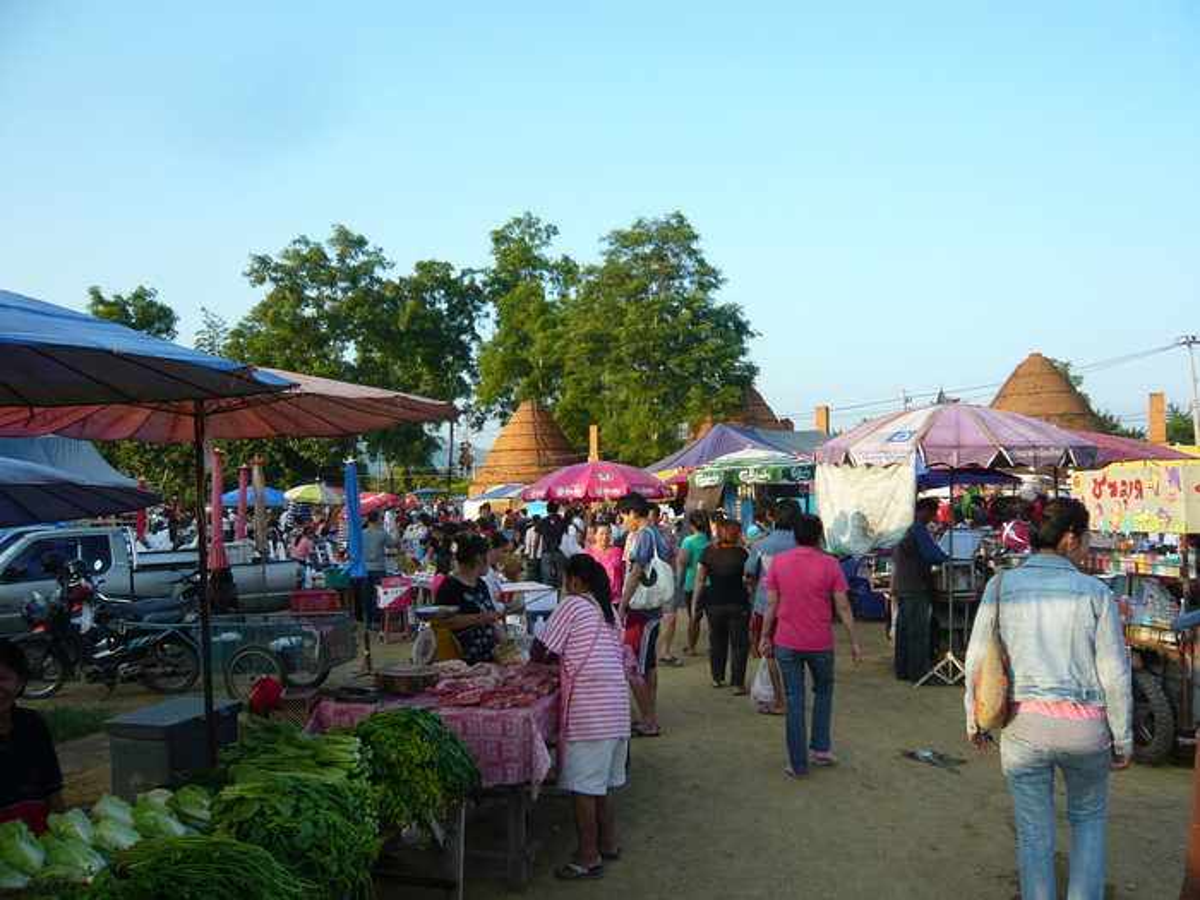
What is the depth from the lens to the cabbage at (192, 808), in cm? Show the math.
Opposite edges: (195, 785), (195, 829)
Real span parallel to the image plane ≈ 16.2 cm
Apparent span = 829 - 785 = 44 px
Focal length ≈ 910 px
Depth = focal length * real span / apparent span = 910 * 16.2 / 44 = 335.0 cm
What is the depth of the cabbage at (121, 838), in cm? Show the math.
Opposite edges: (94, 836), (141, 837)
Real span parallel to the image plane ≈ 15.6 cm
Apparent span = sqrt((141 - 94)^2 + (837 - 836)^2) = 47 px
Depth = focal length * real span / apparent span = 910 * 15.6 / 47 = 302.0 cm
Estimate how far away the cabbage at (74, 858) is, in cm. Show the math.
Opposite edges: (44, 848), (106, 863)
Real span parallel to the image plane ≈ 20.1 cm
Apparent span = sqrt((106 - 44)^2 + (863 - 848)^2) = 64 px
Depth = focal length * real span / apparent span = 910 * 20.1 / 64 = 285.8 cm
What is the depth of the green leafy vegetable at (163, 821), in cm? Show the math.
Opposite edges: (137, 830), (194, 831)
Real span parallel to the image plane ≈ 19.7 cm
Apparent span = sqrt((194 - 137)^2 + (831 - 830)^2) = 57 px
Depth = focal length * real span / apparent span = 910 * 19.7 / 57 = 314.5 cm
